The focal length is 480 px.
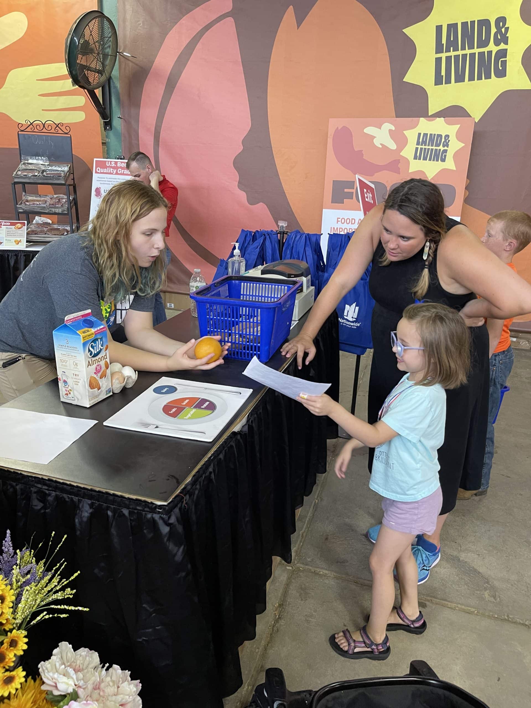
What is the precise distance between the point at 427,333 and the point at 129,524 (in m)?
0.88

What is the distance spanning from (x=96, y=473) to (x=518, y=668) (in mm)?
1533

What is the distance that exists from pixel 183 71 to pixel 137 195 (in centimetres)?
427

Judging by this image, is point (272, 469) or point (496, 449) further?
point (496, 449)

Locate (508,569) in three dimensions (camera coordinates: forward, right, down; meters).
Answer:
(2.02, 1.02, 0.91)

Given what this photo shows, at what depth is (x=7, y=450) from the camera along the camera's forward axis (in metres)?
1.12

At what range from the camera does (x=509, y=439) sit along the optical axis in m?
3.04

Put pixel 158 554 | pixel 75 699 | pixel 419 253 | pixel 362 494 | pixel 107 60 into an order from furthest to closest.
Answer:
pixel 107 60 → pixel 362 494 → pixel 419 253 → pixel 158 554 → pixel 75 699

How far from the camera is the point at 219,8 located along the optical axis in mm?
4727

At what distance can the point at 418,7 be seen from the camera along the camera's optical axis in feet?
13.6

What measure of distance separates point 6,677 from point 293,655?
3.88ft

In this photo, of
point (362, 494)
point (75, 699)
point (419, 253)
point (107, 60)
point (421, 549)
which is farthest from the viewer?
point (107, 60)

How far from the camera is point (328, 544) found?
7.00 feet

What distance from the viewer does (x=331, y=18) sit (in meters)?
4.41

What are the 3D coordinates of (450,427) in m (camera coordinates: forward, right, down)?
(1.64, 0.63, 0.25)

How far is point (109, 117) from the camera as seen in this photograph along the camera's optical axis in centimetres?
536

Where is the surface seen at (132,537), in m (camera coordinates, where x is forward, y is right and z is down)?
(1.02, -0.28, 0.39)

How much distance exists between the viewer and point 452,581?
1.95 m

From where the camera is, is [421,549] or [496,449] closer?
[421,549]

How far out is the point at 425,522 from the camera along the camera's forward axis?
56.9 inches

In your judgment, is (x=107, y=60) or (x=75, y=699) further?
(x=107, y=60)

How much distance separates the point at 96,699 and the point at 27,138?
5201mm

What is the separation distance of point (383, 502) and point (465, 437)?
0.40 meters
